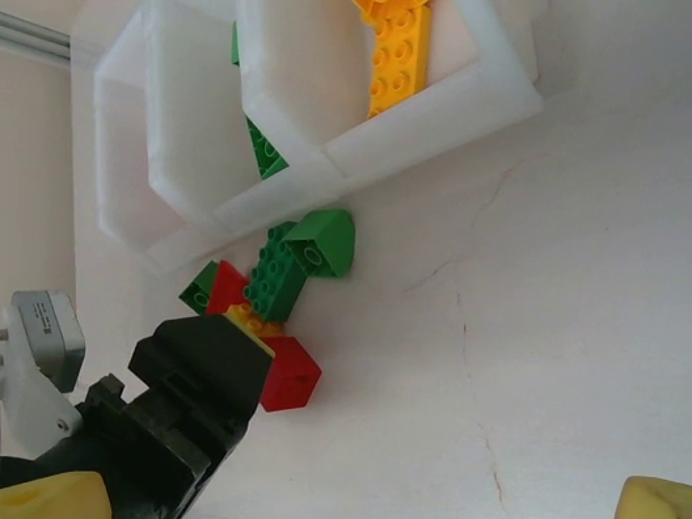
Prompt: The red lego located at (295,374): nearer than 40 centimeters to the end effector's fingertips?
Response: Yes.

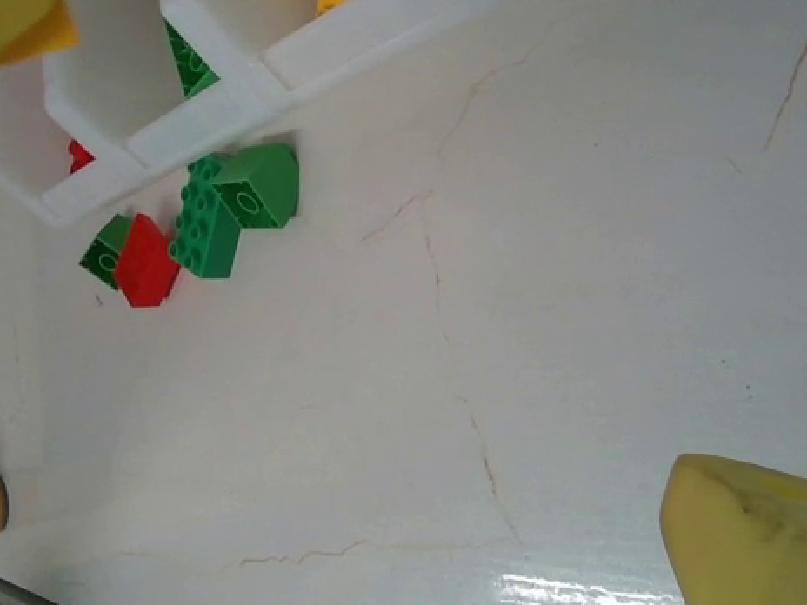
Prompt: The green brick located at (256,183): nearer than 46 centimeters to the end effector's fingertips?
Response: Yes.

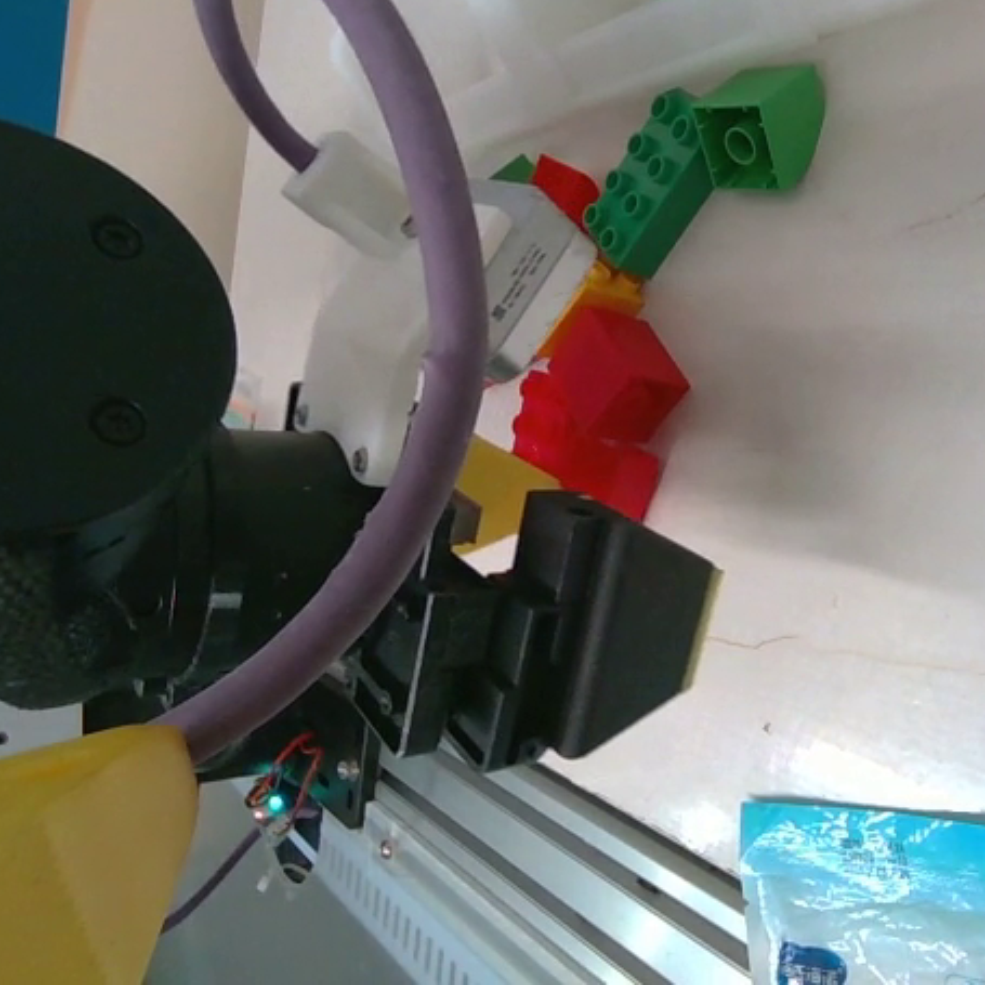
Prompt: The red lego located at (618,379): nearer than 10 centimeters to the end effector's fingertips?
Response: No.

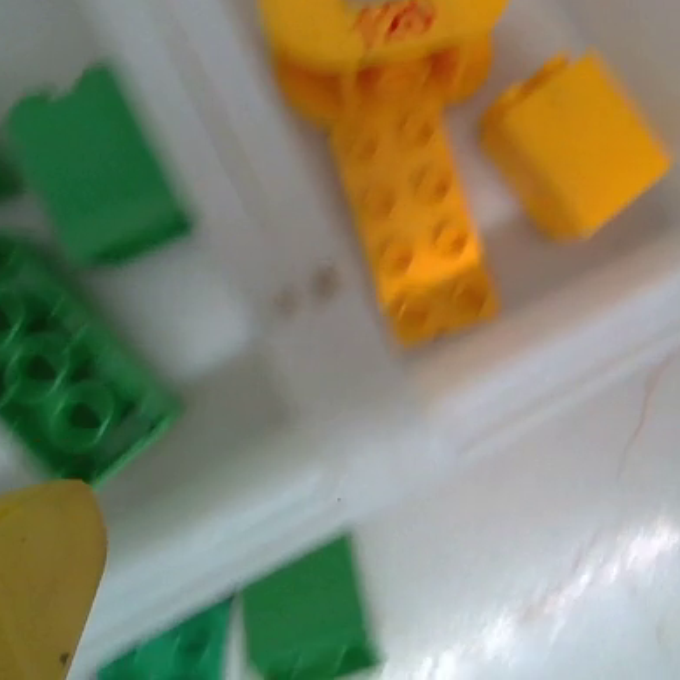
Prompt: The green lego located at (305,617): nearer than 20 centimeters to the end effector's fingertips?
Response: Yes.

